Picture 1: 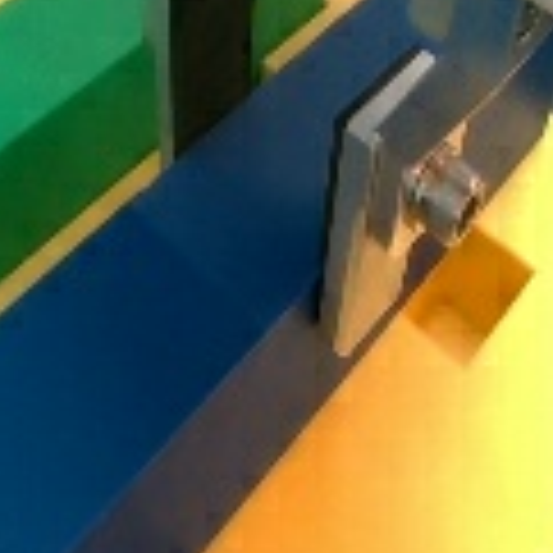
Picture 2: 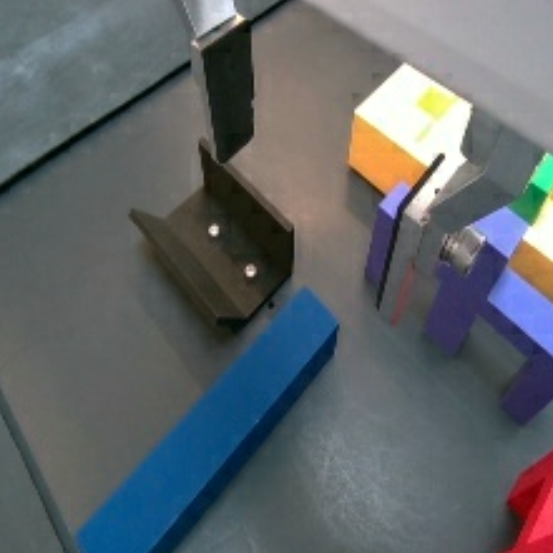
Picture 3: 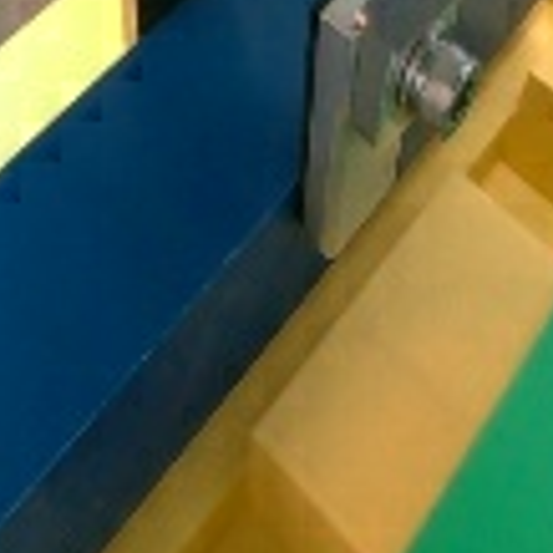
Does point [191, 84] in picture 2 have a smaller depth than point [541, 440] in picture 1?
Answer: no
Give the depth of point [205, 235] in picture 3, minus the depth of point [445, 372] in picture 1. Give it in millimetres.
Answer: -45 millimetres
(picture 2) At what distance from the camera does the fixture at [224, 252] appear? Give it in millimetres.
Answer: about 361 millimetres
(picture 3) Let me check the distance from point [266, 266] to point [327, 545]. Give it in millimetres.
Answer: about 43 millimetres
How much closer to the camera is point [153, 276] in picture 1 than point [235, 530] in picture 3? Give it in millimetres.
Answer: 37 millimetres
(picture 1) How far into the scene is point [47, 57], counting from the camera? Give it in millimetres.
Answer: about 180 millimetres
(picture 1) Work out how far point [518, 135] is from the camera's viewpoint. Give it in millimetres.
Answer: about 192 millimetres
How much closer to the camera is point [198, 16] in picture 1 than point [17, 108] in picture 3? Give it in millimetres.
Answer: 46 millimetres
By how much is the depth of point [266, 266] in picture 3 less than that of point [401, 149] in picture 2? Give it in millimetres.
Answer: 219 millimetres
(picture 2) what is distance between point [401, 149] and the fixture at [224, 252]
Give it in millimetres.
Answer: about 175 millimetres
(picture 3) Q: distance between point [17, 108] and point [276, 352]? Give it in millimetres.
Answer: about 75 millimetres
